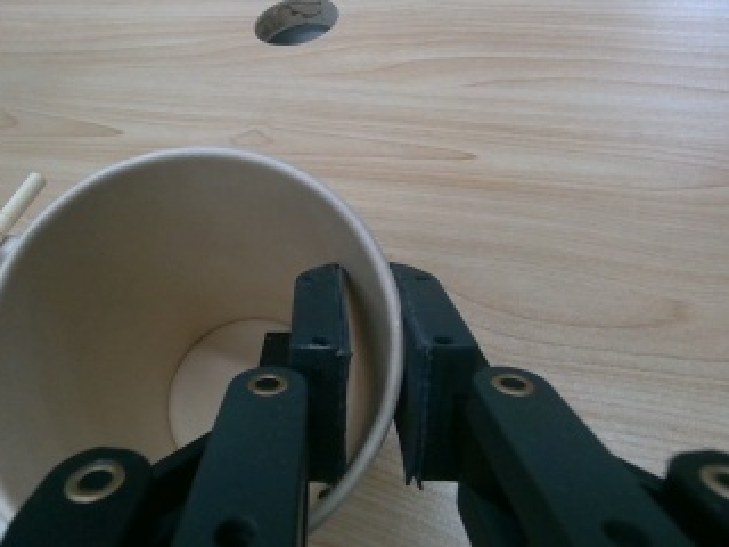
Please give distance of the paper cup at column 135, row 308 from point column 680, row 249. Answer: 183 millimeters
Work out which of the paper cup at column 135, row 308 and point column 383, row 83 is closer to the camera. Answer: the paper cup at column 135, row 308
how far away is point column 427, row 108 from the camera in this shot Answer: 236 millimeters
